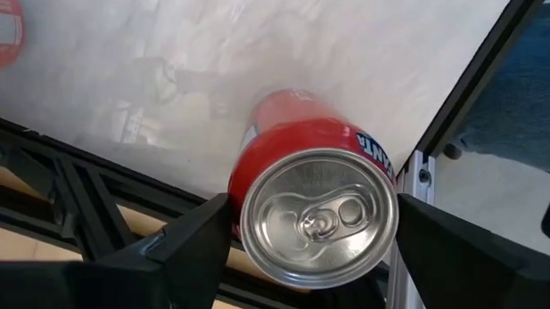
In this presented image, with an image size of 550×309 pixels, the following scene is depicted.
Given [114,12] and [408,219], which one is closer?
[408,219]

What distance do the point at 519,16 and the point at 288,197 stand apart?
0.204m

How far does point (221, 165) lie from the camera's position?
21.7cm

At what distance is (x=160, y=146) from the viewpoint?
211 mm

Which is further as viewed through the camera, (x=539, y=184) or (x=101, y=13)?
(x=539, y=184)

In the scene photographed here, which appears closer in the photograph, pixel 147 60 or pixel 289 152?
pixel 289 152

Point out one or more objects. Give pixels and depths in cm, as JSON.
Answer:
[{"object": "red soda can", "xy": [315, 216], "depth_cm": 9.4}]

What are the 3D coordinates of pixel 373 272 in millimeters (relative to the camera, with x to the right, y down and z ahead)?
(79, 94, 228)

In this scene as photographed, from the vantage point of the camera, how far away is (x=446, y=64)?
0.196m

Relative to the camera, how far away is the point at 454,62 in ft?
0.641

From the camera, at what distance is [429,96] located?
0.203 meters

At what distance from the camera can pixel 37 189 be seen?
0.591ft

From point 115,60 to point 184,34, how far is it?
0.164 ft

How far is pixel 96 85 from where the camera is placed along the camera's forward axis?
19.6cm

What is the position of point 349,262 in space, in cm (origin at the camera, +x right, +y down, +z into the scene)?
(2.5, 3.6, 9.6)

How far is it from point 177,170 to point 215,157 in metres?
0.031

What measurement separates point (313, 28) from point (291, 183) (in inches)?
5.24

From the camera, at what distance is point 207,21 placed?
18.5 cm
